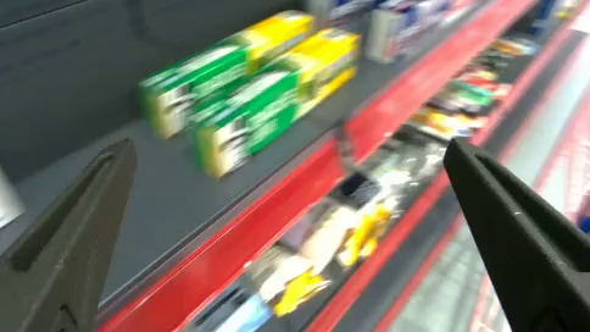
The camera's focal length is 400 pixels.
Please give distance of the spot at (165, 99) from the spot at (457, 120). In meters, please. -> 0.885 m
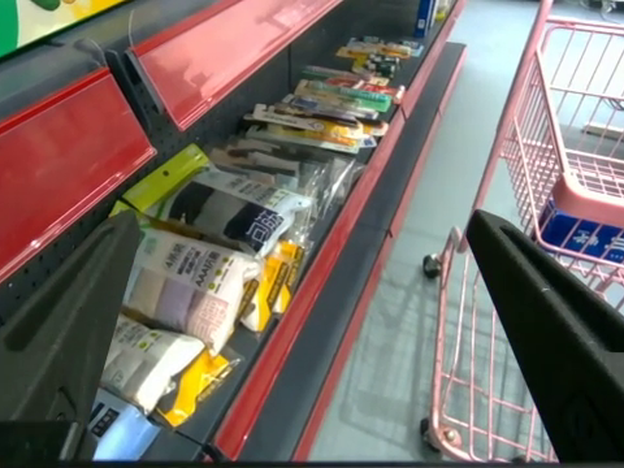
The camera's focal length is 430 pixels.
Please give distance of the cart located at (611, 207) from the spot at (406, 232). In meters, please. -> 0.971 m
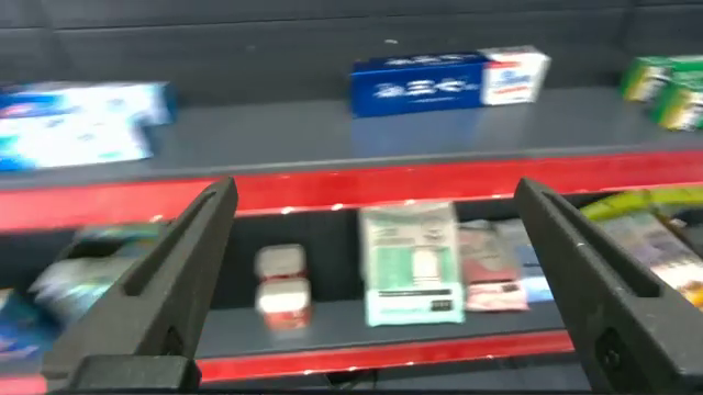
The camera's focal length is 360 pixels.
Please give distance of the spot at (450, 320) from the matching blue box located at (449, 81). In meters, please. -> 0.413 m
